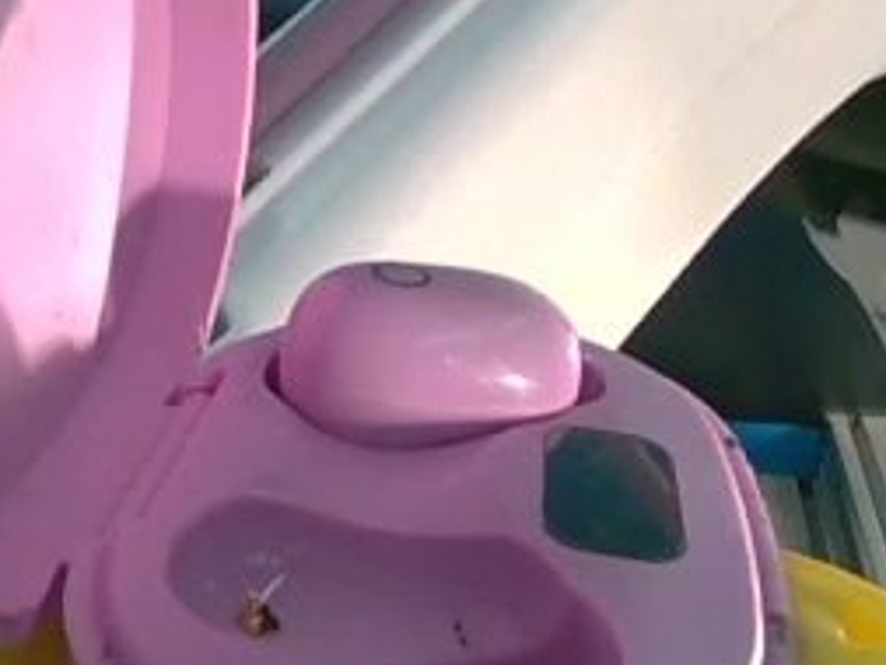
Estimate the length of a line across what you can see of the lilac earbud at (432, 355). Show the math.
True span ≈ 2.0 cm
Edge pixels: (281, 355), (579, 355)
Span in the image = 579 − 281 = 298 px
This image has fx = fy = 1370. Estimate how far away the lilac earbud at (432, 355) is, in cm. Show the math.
Depth = focal length × true span ÷ span in the image = 1370 × 2.0 ÷ 298 = 9.2 cm
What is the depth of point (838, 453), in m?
0.751
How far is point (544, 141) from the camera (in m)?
0.169
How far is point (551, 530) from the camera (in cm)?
8.1
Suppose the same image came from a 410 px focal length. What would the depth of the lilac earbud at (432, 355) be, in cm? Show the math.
Depth = focal length × true span ÷ span in the image = 410 × 2.0 ÷ 298 = 2.8 cm
